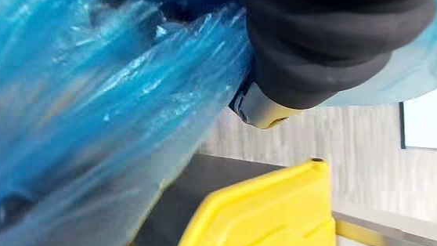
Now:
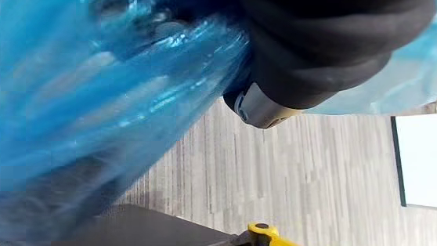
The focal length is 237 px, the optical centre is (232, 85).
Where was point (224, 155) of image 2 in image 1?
hidden
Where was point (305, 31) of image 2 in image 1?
on the gripper
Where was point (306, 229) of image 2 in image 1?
hidden
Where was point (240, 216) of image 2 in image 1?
[270, 159]
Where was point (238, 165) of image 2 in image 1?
hidden
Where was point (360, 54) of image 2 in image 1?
on the gripper
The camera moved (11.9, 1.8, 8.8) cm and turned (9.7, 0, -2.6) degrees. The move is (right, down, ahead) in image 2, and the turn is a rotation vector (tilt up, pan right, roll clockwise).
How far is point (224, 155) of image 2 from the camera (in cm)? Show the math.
In image 1: hidden, so can't triangulate
Estimated depth ≈ 87.4 cm
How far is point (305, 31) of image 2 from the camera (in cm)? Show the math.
In image 1: it moves with the camera, so can't triangulate
Estimated depth ≈ 6.0 cm
